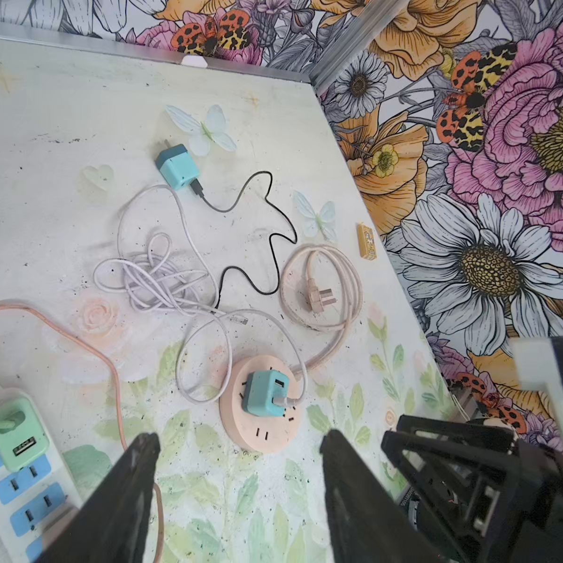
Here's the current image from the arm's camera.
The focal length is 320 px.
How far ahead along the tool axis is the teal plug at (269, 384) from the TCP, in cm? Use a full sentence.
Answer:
Looking down the gripper's axis, the fingertips are behind the teal plug at (269, 384) by 18.3 cm.
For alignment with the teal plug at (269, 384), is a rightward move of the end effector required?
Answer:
Yes.
